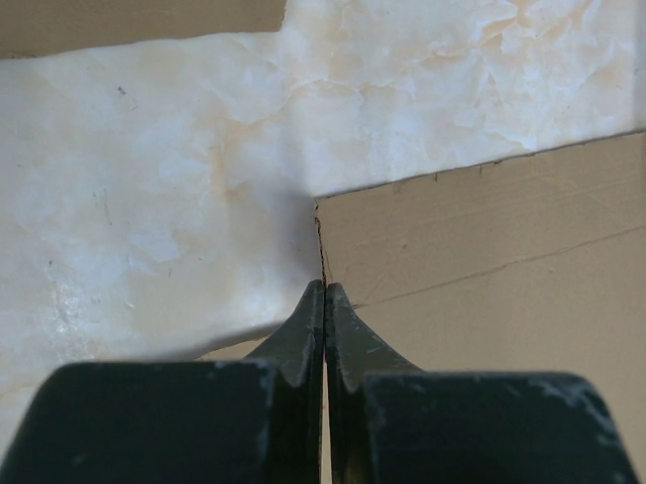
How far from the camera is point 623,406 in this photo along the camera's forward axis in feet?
0.884

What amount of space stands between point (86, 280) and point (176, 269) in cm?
3.8

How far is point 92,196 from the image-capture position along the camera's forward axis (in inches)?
6.54

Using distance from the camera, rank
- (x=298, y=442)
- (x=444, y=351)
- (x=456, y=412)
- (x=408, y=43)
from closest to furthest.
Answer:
1. (x=456, y=412)
2. (x=298, y=442)
3. (x=408, y=43)
4. (x=444, y=351)

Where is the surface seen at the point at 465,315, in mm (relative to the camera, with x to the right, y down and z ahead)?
(79, 42, 226)

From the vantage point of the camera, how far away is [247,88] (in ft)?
0.575

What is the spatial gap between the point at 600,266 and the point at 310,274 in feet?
0.612

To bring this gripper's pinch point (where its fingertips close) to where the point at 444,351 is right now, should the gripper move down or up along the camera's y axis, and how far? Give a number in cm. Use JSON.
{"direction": "down", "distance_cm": 4.4}

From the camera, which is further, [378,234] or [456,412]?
[378,234]

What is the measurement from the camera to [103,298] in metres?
0.174

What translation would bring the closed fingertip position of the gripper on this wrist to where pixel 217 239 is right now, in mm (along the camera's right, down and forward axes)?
(-52, -21, 34)

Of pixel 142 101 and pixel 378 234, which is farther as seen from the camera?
pixel 378 234

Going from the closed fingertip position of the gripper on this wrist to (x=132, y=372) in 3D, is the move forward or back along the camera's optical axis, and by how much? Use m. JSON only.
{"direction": "back", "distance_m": 0.115}

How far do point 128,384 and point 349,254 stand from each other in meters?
0.171

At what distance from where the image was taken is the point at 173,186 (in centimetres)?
17.4

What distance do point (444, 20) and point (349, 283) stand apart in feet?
0.460

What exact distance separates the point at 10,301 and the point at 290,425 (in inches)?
6.80

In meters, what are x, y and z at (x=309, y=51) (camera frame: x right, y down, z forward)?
(-0.009, -0.087, 0.180)

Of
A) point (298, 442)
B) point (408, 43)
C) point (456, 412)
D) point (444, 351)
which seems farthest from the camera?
point (444, 351)

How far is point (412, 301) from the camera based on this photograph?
0.216 meters

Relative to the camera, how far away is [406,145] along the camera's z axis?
0.656 feet

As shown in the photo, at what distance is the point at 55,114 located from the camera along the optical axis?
0.157 m

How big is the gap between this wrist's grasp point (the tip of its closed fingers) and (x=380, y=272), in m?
0.065

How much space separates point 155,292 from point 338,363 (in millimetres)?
129

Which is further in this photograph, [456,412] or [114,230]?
[114,230]

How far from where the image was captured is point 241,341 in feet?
0.638

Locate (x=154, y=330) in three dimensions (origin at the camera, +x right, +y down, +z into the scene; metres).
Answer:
(-0.081, 0.041, 0.182)
